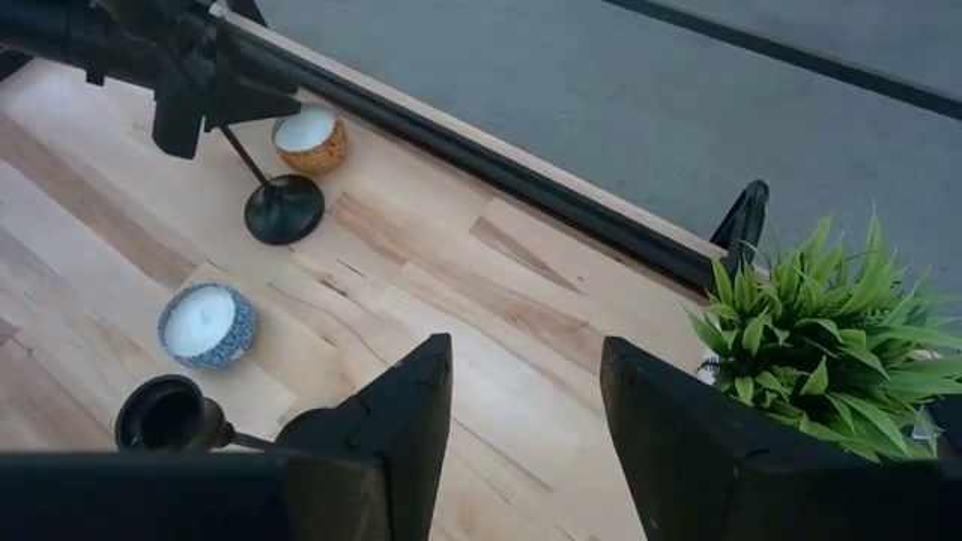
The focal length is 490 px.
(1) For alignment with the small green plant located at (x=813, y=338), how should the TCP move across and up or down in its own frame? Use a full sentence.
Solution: The sideways and vertical offset from the gripper's axis to the small green plant located at (x=813, y=338) is 136 millimetres to the right and 47 millimetres down.
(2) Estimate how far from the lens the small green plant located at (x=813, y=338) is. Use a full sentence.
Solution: Along the camera's viewing axis, the small green plant located at (x=813, y=338) is 214 millimetres out.
